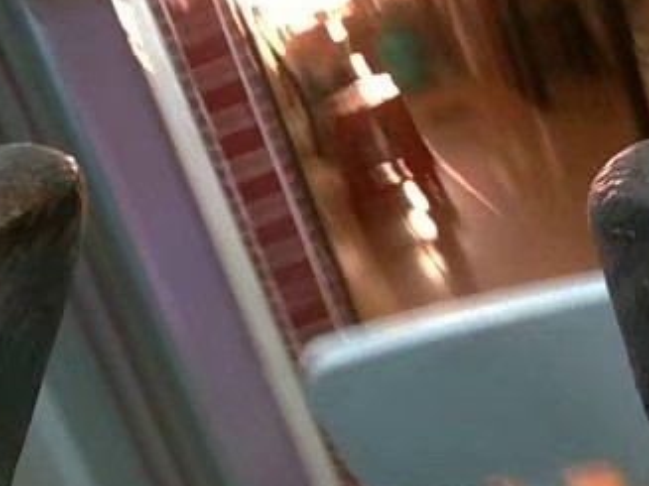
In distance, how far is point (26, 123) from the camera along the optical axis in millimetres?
143

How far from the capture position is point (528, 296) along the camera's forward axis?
717 mm

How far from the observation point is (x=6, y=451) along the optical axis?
0.081 meters

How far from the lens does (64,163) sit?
96 mm

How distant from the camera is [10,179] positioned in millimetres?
84

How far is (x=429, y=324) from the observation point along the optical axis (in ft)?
2.390

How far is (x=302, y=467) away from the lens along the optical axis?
0.575 ft

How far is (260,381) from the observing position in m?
0.168

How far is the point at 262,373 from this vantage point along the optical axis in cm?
16.9
